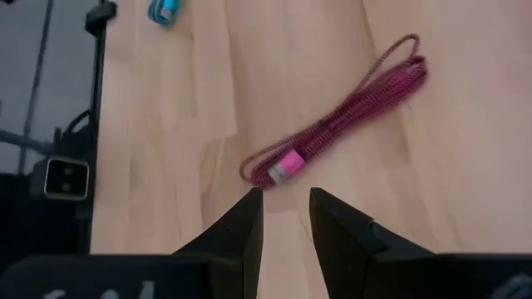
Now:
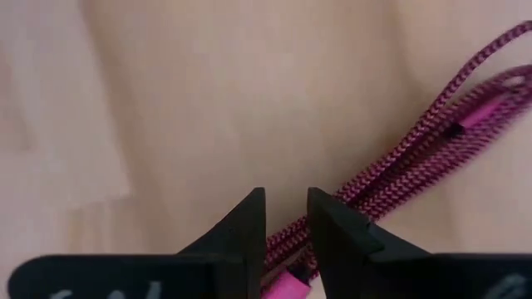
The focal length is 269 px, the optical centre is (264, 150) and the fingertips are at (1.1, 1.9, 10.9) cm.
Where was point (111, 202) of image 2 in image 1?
[226, 138]
